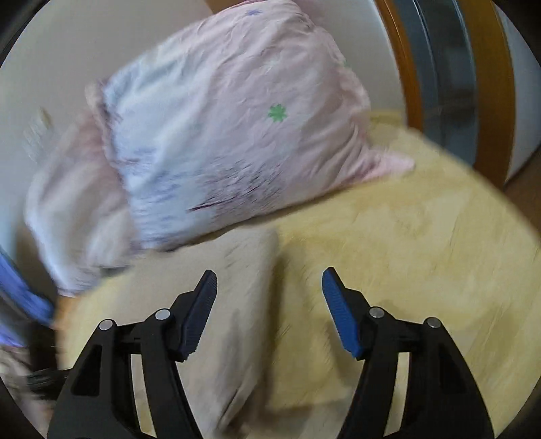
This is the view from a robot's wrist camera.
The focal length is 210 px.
point 107,125 vs point 206,73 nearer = point 206,73
point 119,126 vs point 378,82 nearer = point 119,126
point 189,97 vs point 447,212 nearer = point 447,212
point 277,323 distance to camera = 19cm
